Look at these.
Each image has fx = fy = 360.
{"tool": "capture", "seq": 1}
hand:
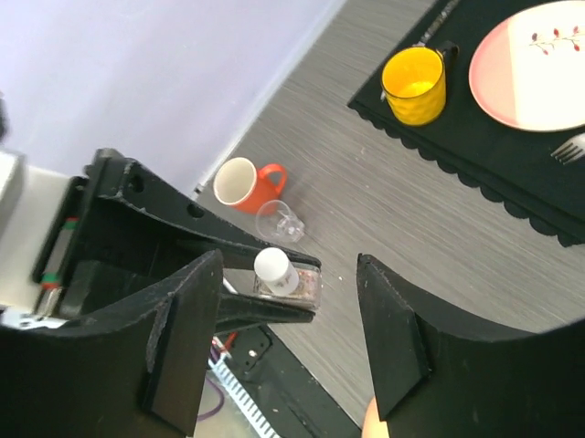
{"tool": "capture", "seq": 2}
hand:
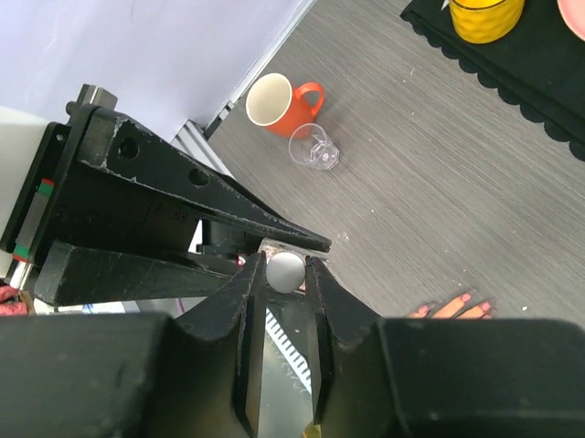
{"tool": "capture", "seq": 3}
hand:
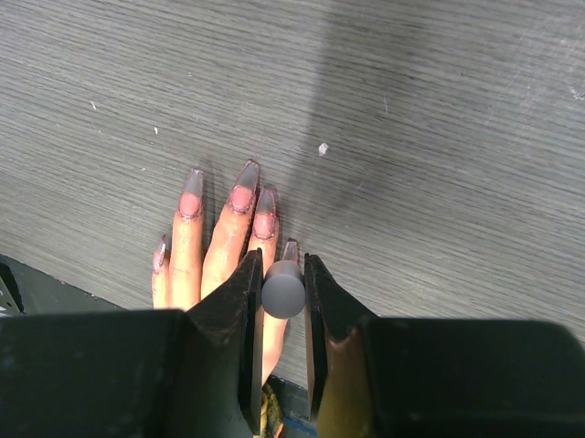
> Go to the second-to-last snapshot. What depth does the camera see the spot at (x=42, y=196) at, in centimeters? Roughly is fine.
Around 12 cm.
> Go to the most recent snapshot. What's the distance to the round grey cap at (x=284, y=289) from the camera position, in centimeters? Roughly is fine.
Around 12 cm.
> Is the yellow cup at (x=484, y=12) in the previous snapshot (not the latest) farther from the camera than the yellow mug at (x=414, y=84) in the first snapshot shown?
No.
